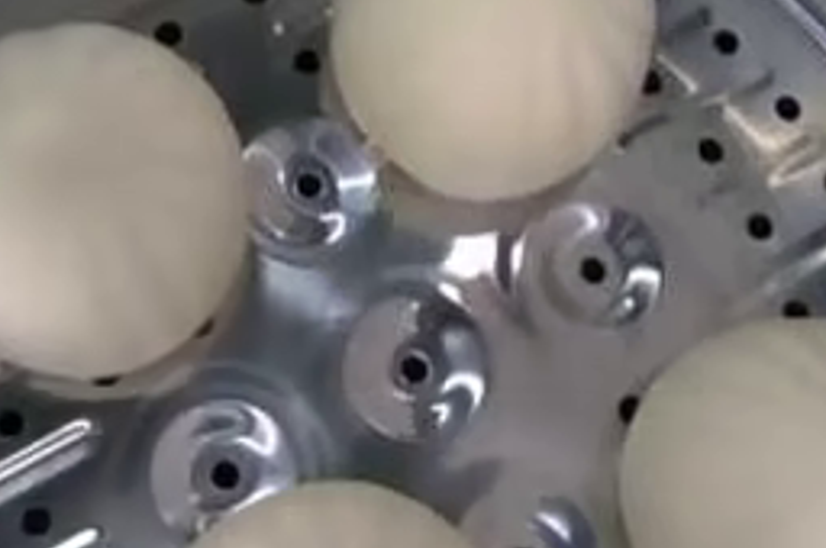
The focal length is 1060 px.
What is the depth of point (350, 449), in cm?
25.0
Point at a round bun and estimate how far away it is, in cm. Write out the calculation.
Location: (75, 162)
Edge pixels: (64, 26), (85, 377)
Size in the image = √((85 - 64)² + (377 - 26)²) = 352 px
Real size ≈ 7.5 cm
Depth = focal length · real size / size in the image = 1060 · 7.5 / 352 = 22.6 cm
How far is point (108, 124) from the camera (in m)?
0.218
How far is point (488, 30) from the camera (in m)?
0.225
